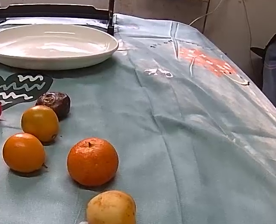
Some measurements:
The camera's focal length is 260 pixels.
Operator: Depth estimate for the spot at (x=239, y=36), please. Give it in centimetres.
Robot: Somewhere near 138.8 centimetres.
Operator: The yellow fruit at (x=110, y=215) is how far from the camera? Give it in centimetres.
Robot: About 16.4 centimetres.
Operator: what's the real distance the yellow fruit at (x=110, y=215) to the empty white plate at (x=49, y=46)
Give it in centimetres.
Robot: I get 44.3 centimetres.
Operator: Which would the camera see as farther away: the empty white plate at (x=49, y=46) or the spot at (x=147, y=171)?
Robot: That would be the empty white plate at (x=49, y=46).
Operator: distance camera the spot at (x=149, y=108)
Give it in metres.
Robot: 0.356 metres from the camera.
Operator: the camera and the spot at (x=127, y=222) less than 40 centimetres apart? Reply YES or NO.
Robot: YES
